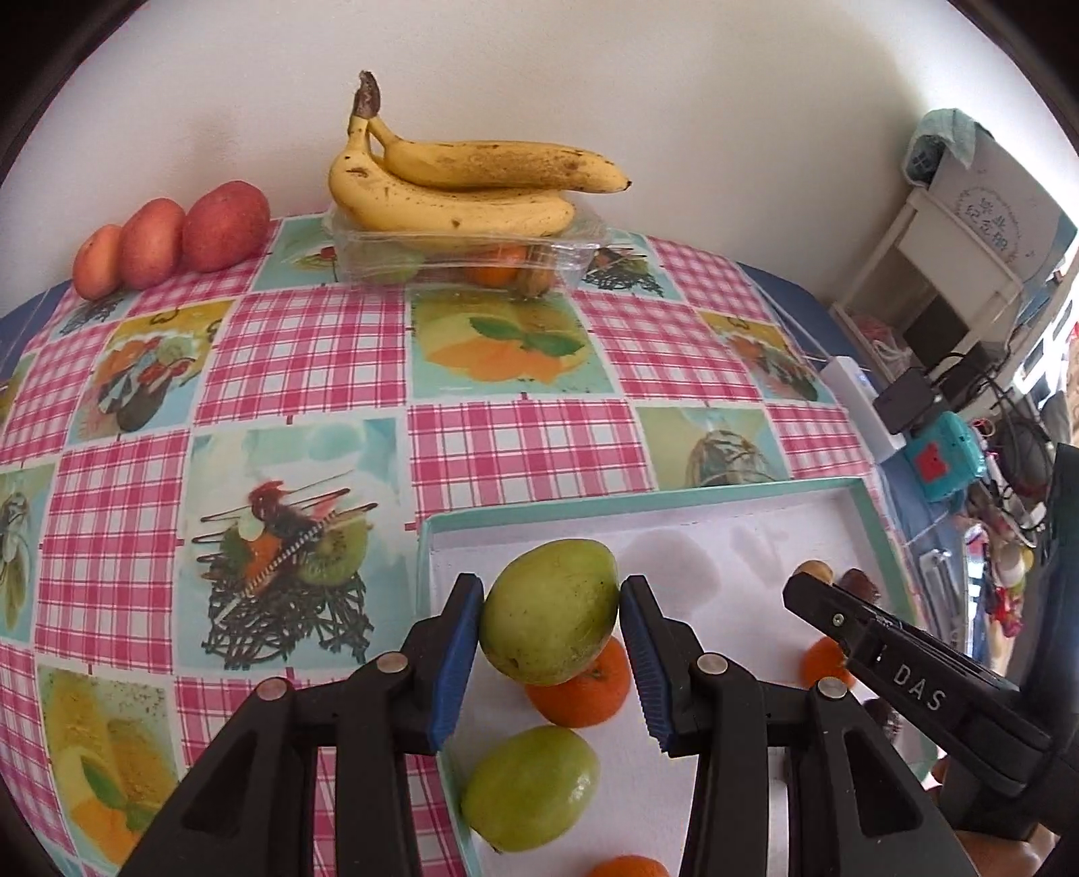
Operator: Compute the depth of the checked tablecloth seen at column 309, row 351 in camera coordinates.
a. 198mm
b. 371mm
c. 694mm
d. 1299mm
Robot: a. 198mm
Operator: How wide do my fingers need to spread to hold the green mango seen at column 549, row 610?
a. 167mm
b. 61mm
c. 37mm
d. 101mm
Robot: c. 37mm
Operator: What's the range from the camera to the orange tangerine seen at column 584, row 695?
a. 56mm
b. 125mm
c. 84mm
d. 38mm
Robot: b. 125mm
